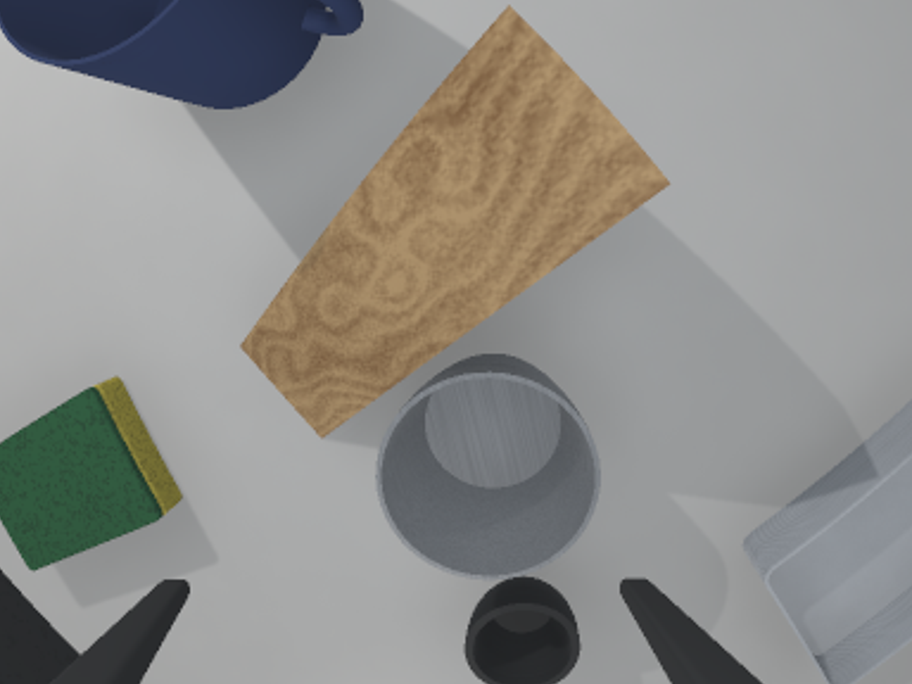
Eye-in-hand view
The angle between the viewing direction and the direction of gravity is 11 deg.
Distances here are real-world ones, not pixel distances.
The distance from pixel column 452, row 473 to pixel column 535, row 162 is 0.164 meters.
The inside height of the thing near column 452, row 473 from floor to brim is 0.065 meters.
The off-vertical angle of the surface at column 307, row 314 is 54 deg.
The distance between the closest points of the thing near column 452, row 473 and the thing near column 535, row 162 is 0.006 meters.
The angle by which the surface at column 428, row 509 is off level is 84 deg.
